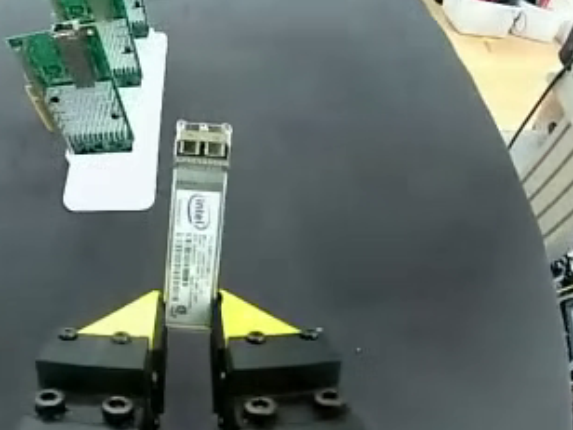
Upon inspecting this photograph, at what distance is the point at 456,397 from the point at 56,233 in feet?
1.123

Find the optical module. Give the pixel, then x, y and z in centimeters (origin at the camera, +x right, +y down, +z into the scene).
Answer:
(192, 216), at (-2.9, 0.1, 11.8)

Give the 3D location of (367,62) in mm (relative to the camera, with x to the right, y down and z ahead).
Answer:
(97, -164, 411)

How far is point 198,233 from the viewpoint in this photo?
0.392 feet

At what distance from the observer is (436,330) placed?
279 mm

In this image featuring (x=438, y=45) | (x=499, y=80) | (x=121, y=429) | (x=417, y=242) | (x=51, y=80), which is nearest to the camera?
(x=121, y=429)

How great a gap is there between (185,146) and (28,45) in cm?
16.4

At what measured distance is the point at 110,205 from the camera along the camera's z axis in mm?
297

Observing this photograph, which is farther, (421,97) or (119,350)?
(421,97)

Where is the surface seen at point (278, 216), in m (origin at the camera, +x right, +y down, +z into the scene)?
(-0.007, 0.001, 0.312)

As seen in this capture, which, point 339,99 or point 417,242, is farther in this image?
point 339,99

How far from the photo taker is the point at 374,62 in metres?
0.412

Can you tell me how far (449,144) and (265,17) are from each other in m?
0.265

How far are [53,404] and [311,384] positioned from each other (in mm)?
59

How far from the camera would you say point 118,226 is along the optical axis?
0.293 m

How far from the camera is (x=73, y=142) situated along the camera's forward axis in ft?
0.862

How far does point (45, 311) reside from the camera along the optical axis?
250 millimetres

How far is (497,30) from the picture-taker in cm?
169.3
